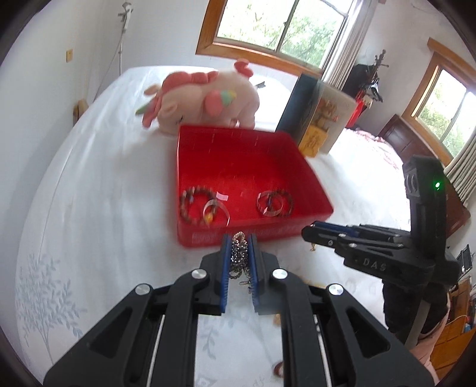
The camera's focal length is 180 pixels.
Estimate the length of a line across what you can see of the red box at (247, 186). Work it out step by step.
Physical size ≈ 26.8 cm
Opposite edges: (176, 186), (321, 186)
Apparent size = 321 - 176 = 145 px
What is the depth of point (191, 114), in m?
0.36
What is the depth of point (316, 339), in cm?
4.0
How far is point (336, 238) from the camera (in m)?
0.16
